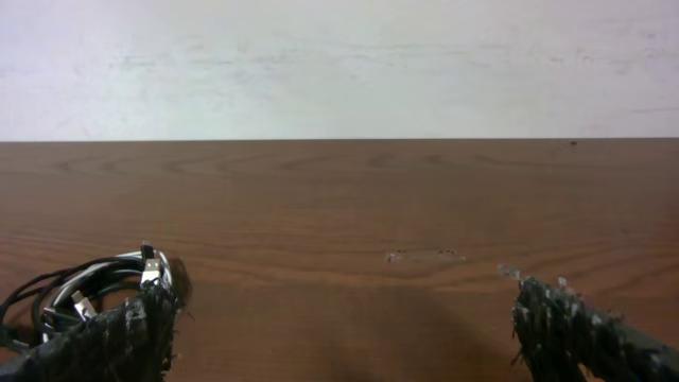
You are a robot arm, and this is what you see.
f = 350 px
1. How far is the spot at column 46, row 48 located from the spot at column 632, row 105, in centimetres?
97.1
2. From where this photo was taken, how far away is the spot at column 163, row 137, in centimetres?
63.2
3. In this picture, how far from the camera is the spot at column 352, row 211, in centimetres?
42.7
4. Estimate the distance between the camera and the spot at column 429, row 278. (Unit: centimetres)
32.8
